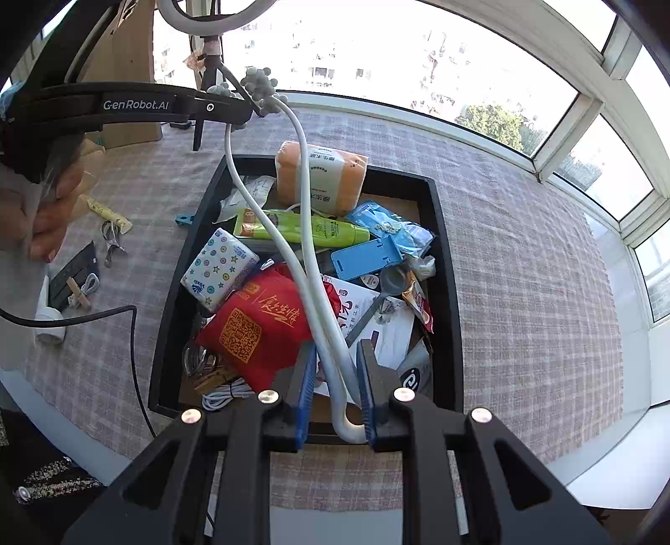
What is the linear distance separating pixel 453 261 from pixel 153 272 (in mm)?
429

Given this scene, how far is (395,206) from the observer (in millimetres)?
382

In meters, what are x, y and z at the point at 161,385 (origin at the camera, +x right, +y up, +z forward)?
(-0.174, -0.106, 0.199)

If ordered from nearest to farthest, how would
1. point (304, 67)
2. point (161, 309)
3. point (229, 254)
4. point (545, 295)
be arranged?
point (229, 254) < point (161, 309) < point (545, 295) < point (304, 67)

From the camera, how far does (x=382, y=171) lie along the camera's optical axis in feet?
1.145

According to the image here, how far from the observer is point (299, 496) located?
0.208 metres

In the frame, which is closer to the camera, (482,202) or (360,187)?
(360,187)

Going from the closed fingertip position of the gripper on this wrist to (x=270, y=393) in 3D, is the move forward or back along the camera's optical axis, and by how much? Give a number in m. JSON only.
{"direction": "back", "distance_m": 0.050}

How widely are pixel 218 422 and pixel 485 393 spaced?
335 mm

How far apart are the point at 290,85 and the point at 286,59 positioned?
7.1 centimetres

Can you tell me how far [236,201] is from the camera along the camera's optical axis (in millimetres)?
302

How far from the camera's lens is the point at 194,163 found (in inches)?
14.99

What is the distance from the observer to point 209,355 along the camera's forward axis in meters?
0.232

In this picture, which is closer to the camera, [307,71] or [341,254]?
[341,254]

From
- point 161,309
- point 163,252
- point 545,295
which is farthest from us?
point 545,295

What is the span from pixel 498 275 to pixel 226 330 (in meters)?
0.392

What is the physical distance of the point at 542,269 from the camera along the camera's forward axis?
0.383m

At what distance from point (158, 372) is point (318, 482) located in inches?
8.00

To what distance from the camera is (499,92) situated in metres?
0.388

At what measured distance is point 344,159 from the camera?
28.7 centimetres

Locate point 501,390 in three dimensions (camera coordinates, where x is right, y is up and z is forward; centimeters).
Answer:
(23.2, -15.4, 28.2)

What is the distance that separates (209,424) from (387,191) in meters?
0.381

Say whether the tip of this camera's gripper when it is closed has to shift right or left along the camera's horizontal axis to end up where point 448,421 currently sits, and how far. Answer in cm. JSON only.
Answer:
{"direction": "right", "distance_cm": 3.5}

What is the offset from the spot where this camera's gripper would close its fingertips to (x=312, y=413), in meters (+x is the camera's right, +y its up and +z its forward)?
(-0.026, -0.107, 0.120)

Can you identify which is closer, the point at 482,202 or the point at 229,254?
the point at 229,254

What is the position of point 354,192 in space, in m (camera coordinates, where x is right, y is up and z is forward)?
(0.023, 0.107, 0.305)

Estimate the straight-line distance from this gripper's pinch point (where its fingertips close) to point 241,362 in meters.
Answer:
0.113
